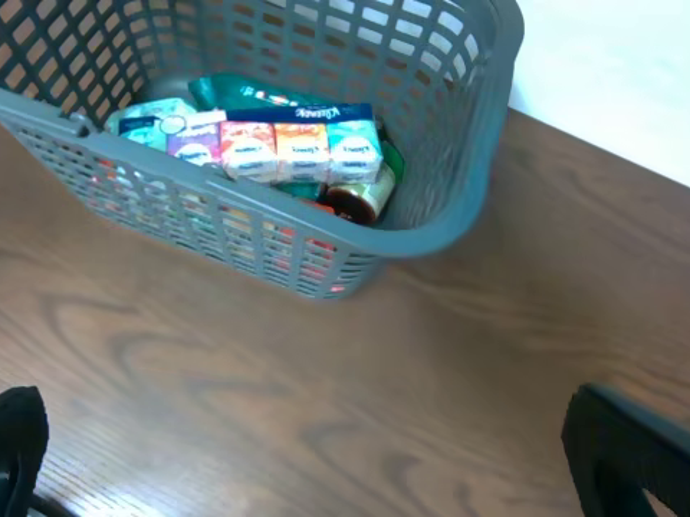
1. Who's closer to the camera, pixel (x=259, y=254) or pixel (x=115, y=46)?
pixel (x=259, y=254)
2. From where the camera sits, does pixel (x=112, y=241) lie nearer than pixel (x=457, y=188)?
no
3. Looking at this photo, what's the depth of pixel (x=216, y=477)?
18.8 in
4. How far is pixel (x=627, y=305) from me, looking through this camera?
24.8 in
5. From the viewpoint of this shot, is pixel (x=567, y=378) under 40 in away?
yes
